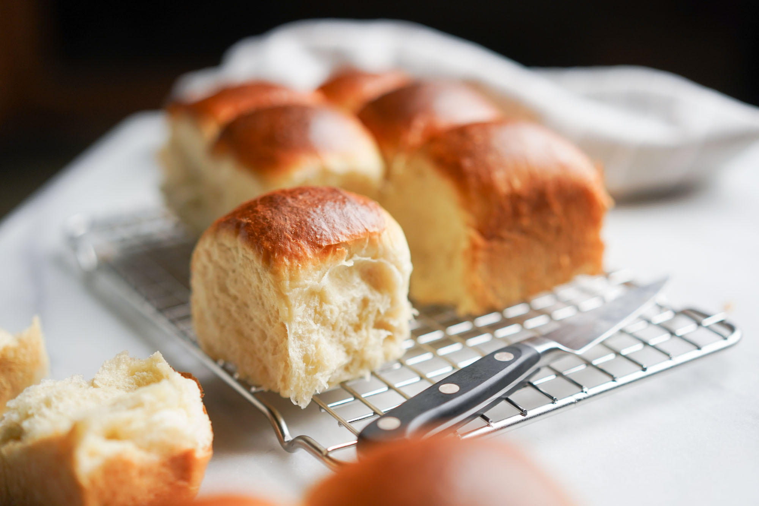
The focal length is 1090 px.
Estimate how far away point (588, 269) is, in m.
0.544
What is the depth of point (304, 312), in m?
0.428
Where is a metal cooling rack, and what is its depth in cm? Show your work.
Pixel: (431, 344)
Opposite edges: (80, 267), (731, 344)
Size in the image = √((731 - 80)² + (344 - 267)²) = 656 px
Physical size ≈ 29.4 cm
Depth = focal length × physical size / size in the image = 1090 × 29.4 / 656 = 48.9 cm
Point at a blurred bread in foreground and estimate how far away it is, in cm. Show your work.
Pixel: (438, 476)
Opposite edges: (306, 494), (559, 487)
Size in the image = √((559 - 306)² + (494 - 487)²) = 253 px
Physical size ≈ 7.4 cm
Depth = focal length × physical size / size in the image = 1090 × 7.4 / 253 = 31.9 cm
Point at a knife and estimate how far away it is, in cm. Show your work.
Pixel: (503, 371)
Opposite edges: (357, 446), (665, 280)
Size in the image = √((665 - 357)² + (446 - 280)²) = 350 px
Physical size ≈ 13.2 cm
Depth = focal length × physical size / size in the image = 1090 × 13.2 / 350 = 41.1 cm
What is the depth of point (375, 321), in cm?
45.4
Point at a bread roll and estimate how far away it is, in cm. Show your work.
Pixel: (496, 214)
Opposite edges: (403, 228), (608, 198)
Size in the image = √((608 - 403)² + (228 - 198)²) = 207 px
Physical size ≈ 10.0 cm
Depth = focal length × physical size / size in the image = 1090 × 10.0 / 207 = 52.7 cm
